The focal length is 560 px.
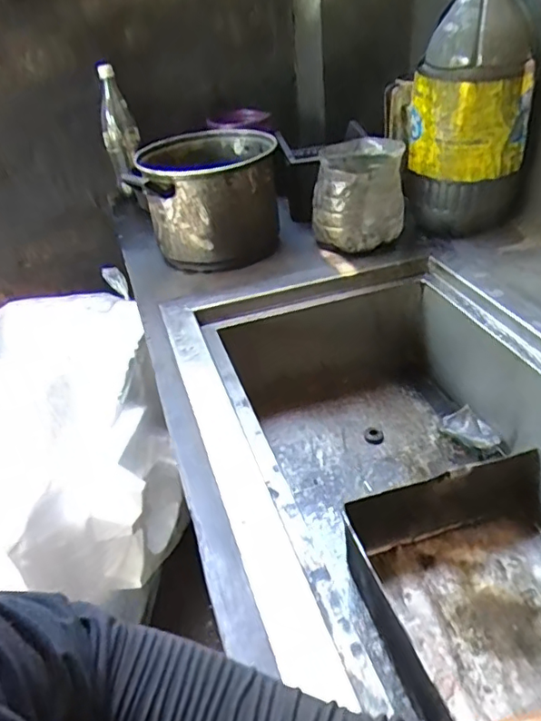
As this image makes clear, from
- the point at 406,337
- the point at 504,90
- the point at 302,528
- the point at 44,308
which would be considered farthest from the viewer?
the point at 44,308

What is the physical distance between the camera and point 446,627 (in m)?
0.659

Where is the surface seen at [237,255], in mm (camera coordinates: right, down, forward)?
(-61, -194, 1036)

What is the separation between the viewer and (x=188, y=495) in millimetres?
601

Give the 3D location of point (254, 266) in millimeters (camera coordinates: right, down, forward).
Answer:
(-29, -171, 1018)

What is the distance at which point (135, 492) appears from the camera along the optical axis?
114.3cm

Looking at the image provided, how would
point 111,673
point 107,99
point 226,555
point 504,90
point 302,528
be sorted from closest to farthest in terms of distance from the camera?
1. point 111,673
2. point 226,555
3. point 302,528
4. point 504,90
5. point 107,99

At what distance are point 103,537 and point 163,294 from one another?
472 millimetres

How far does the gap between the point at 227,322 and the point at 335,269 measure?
219 mm

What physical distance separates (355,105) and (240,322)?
78.8cm

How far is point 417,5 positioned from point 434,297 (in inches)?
26.48

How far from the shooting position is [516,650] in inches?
24.93

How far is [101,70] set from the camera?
116.0 centimetres

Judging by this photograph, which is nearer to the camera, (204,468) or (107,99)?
(204,468)

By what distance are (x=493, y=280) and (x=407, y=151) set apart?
0.278m

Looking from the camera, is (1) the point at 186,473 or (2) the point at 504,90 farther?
(2) the point at 504,90

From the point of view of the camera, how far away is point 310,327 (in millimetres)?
979

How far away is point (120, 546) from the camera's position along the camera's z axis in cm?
107.2

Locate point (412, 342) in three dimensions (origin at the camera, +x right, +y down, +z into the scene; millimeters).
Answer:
(264, -33, 1037)

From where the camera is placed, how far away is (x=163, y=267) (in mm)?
1068

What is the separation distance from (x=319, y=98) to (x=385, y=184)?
52.7 cm

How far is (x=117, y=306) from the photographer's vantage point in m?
1.323

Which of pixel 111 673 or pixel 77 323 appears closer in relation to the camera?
pixel 111 673
